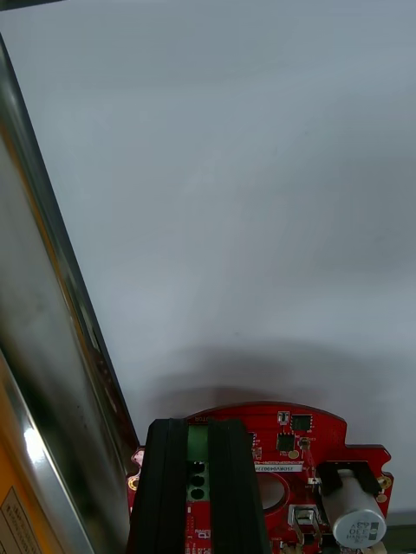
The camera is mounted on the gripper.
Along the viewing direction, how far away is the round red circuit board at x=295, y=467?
The round red circuit board at x=295, y=467 sits about 5 inches away.

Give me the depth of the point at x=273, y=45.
I'd estimate 3 inches.

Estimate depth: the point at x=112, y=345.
5 inches, roughly.

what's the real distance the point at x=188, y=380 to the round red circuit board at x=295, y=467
They're about 2 inches apart.

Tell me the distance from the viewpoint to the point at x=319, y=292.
That's 4 inches.

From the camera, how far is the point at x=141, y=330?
Around 5 inches.

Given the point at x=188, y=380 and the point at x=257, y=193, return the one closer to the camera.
It looks like the point at x=257, y=193 is nearer.

